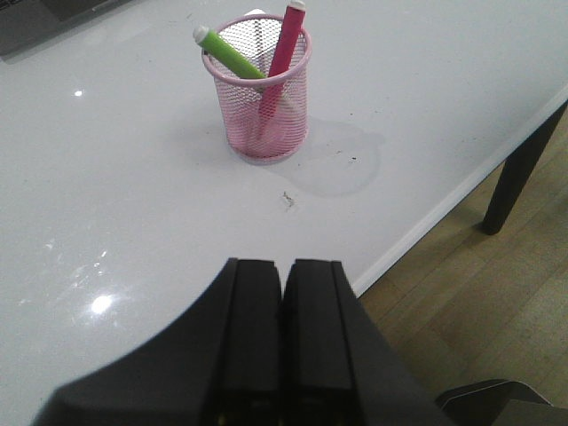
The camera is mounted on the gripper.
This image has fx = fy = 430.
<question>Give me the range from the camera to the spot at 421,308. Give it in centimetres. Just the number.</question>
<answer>111.9</answer>
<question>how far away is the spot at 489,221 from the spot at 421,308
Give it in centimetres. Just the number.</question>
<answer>29.7</answer>
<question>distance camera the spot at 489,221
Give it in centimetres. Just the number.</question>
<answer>116.3</answer>
